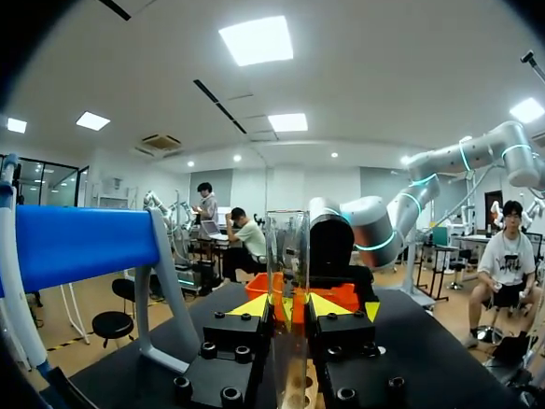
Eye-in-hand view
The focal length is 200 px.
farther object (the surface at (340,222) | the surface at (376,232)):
the surface at (376,232)
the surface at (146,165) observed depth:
4.56 meters
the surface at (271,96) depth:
2.40 meters
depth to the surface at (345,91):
2.12 meters
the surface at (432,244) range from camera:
1.91 meters
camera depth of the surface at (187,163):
5.16 meters
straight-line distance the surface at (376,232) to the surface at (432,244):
2.42 meters
